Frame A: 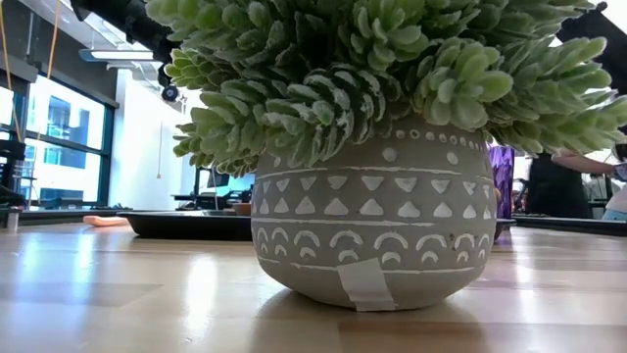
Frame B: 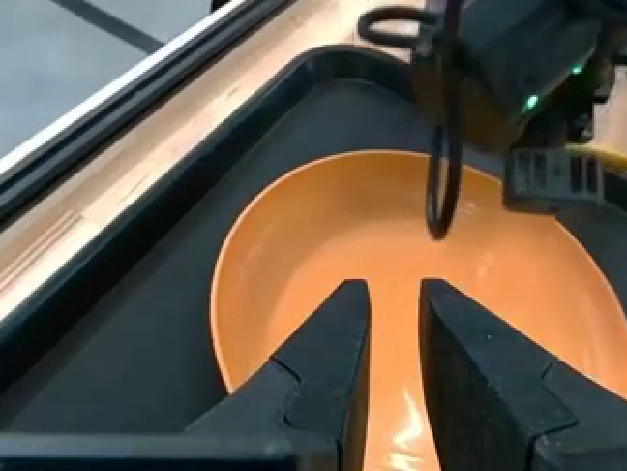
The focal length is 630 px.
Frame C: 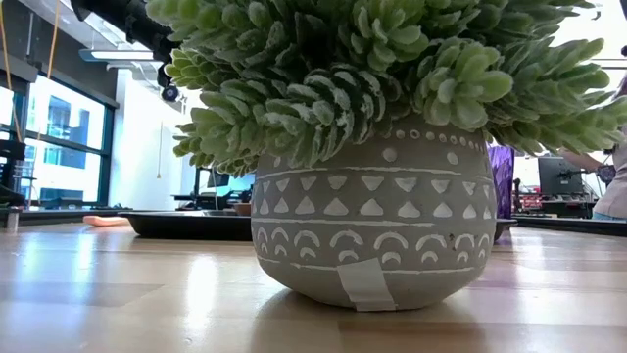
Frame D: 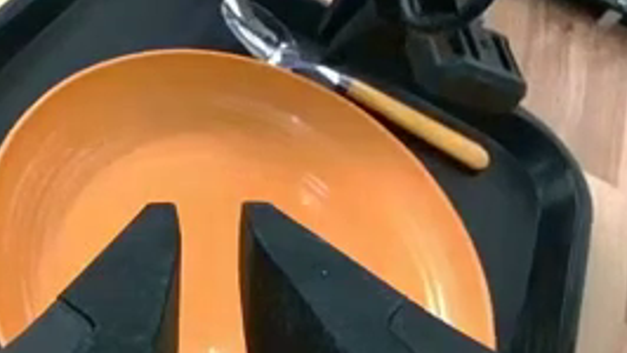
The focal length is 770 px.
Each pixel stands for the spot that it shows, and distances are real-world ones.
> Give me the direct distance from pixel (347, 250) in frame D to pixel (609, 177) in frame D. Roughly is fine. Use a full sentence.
In the real scene, pixel (347, 250) in frame D and pixel (609, 177) in frame D are separated by 0.23 meters, point to point.
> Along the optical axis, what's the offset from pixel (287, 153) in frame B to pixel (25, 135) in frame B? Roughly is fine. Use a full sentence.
The additional distance from the camera to pixel (25, 135) in frame B, beyond pixel (287, 153) in frame B, is 1.09 meters.
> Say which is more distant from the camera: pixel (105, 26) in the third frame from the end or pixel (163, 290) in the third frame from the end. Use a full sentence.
Of the two, pixel (105, 26) in the third frame from the end and pixel (163, 290) in the third frame from the end, the farther is pixel (105, 26) in the third frame from the end.
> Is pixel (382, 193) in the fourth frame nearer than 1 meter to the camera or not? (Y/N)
Y
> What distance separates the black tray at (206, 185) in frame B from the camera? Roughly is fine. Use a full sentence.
From where the picture was taken, the black tray at (206, 185) in frame B is about 0.42 meters away.
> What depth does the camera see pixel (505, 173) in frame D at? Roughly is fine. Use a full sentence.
Pixel (505, 173) in frame D is at a depth of 0.52 meters.
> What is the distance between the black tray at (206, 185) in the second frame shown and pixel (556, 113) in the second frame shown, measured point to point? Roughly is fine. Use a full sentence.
As the crow flies, the black tray at (206, 185) in the second frame shown to pixel (556, 113) in the second frame shown is 0.23 meters.
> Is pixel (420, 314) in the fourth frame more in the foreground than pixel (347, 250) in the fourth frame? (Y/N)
Y
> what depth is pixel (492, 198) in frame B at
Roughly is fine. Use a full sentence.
Relative to the camera, pixel (492, 198) in frame B sits at a depth of 0.42 meters.
